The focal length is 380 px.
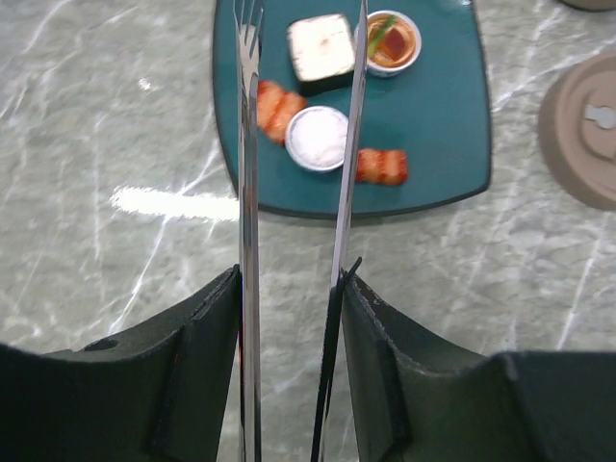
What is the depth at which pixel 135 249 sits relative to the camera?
25.0 centimetres

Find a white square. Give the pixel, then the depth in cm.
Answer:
[320, 46], 23.7 cm

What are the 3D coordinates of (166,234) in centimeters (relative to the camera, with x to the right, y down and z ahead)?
(-9.4, 0.1, 25.2)

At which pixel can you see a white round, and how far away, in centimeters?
(318, 138), 23.1 centimeters

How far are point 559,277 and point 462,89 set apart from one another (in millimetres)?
153

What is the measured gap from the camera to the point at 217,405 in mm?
110

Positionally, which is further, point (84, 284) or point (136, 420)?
point (84, 284)

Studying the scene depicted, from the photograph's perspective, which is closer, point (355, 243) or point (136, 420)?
point (136, 420)

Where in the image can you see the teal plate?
(443, 126)

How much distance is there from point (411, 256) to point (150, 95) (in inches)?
8.41

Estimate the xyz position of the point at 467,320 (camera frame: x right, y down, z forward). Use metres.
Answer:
(0.113, 0.061, 0.263)

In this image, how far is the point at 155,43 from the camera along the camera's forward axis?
264 millimetres

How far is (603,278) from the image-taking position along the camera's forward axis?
274 millimetres

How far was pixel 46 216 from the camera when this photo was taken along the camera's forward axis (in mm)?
247

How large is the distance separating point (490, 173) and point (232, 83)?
7.12 inches

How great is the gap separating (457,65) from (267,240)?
0.593ft

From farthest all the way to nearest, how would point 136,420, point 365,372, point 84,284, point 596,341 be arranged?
point 596,341 → point 84,284 → point 365,372 → point 136,420

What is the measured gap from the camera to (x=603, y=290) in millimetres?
273

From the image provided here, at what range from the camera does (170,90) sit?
26.2cm

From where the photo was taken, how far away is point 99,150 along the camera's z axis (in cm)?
25.4
